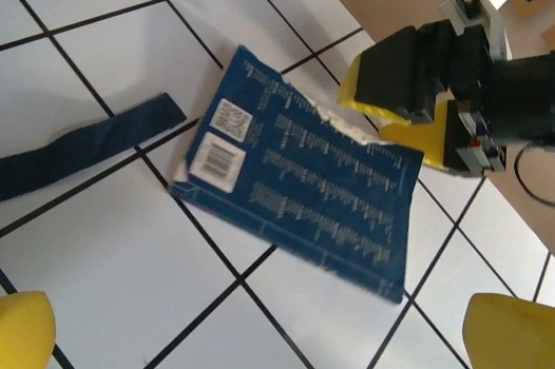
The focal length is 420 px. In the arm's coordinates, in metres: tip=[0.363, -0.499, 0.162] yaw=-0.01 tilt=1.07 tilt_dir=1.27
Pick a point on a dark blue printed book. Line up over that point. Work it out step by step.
Dark blue printed book: pixel (272, 164)
Spot straight below the gripper: (116, 365)
Offset right in the picture ≈ 0.084 m
Offset up in the picture ≈ 0.131 m
Picture right, in the arm's axes = (cos(yaw), sin(yaw)) = (cos(-0.01), sin(-0.01)) = (1.000, -0.010)
Picture up, in the arm's axes = (-sin(yaw), cos(yaw)) = (0.010, 1.000)
Move = offset right · picture right + offset up · picture up = 0.084 · (1.000, -0.010) + 0.131 · (0.010, 1.000) = (0.085, 0.130) m
New position = tip + move = (0.363, -0.499) + (0.085, 0.130) = (0.448, -0.369) m
Length of the move = √(0.085² + 0.130²) = 0.155 m
Lined up before the move (within 0.02 m)? 0.155 ≥ 0.02, so no
